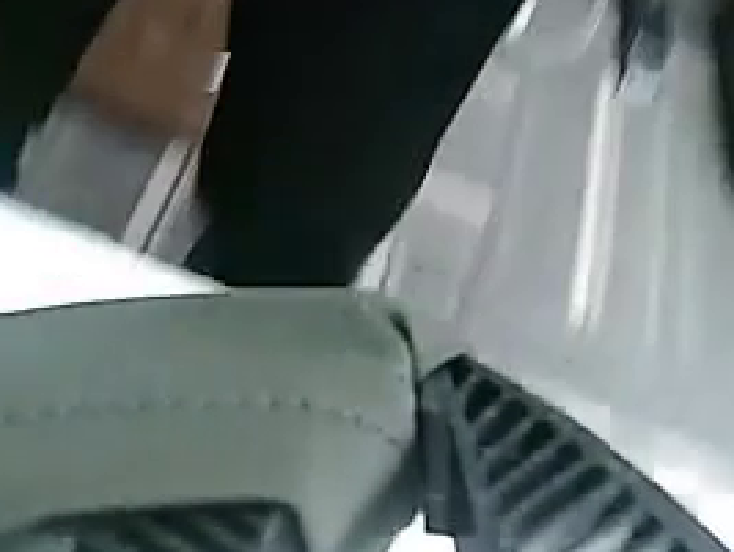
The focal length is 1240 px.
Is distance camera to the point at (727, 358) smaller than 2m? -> yes
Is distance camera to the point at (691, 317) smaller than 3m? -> yes
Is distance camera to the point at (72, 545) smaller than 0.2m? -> yes
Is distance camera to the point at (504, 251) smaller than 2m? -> yes
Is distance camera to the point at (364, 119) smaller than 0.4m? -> no
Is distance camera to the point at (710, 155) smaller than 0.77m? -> no
